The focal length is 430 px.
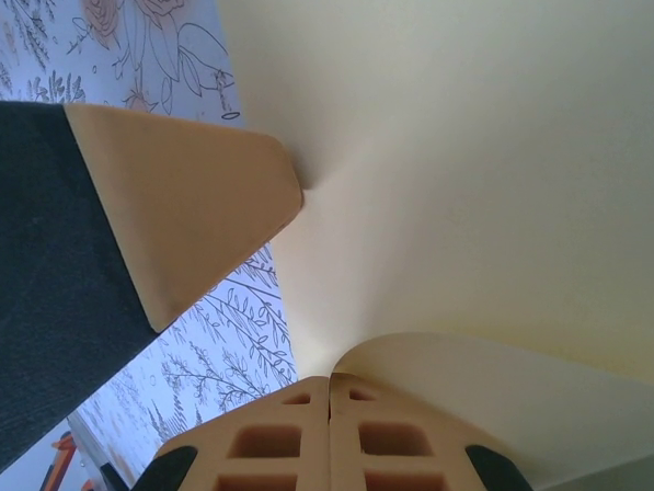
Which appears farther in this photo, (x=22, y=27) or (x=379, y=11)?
(x=22, y=27)

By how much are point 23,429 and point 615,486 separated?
8.6 cm

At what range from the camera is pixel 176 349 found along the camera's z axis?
0.617 feet

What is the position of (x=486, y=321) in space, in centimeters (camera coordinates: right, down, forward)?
(2.7, 1.3, 7.2)

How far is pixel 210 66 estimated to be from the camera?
0.10 m

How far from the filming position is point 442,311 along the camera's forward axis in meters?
0.08

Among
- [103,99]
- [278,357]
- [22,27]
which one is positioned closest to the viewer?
[278,357]

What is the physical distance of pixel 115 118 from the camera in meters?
0.06

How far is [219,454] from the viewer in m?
0.06

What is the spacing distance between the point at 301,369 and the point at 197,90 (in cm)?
7.9

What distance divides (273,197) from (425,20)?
4.1cm

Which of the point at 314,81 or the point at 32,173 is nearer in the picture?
the point at 32,173

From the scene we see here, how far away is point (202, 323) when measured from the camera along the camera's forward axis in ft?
0.52

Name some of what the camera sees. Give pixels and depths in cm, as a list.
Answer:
- sheet (469, 177): 6.6 cm

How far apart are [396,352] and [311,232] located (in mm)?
31

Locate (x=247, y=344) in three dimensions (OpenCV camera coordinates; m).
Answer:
(-0.026, 0.032, 0.138)

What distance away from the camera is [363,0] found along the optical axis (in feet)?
0.23

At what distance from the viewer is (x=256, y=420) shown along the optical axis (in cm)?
7.2
